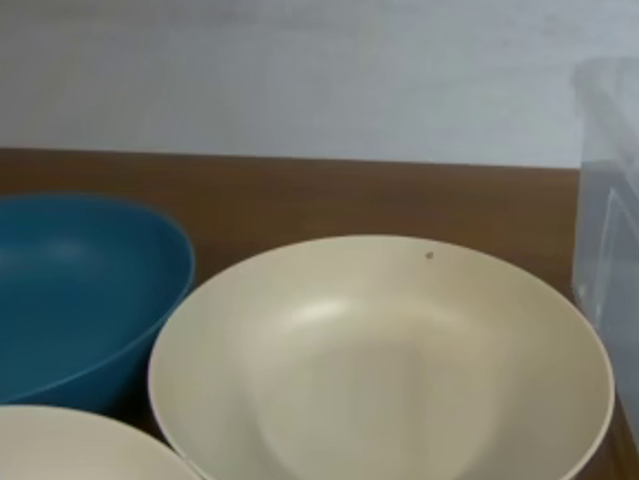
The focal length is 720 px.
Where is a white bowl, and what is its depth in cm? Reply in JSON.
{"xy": [379, 377], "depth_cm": 37.3}
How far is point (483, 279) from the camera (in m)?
0.386
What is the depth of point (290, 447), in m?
0.331
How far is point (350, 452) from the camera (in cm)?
32.9
